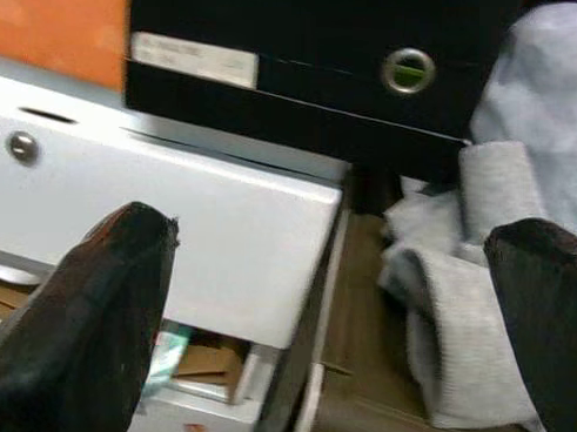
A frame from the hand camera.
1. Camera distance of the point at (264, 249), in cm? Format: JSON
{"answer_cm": 32.7}
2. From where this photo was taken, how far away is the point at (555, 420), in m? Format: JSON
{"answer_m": 0.078}
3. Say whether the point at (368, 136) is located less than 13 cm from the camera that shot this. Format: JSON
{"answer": false}
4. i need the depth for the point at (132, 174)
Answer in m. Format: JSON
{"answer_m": 0.312}
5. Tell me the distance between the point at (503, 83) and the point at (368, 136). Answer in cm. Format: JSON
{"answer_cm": 11.8}
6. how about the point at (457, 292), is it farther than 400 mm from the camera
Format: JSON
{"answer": false}
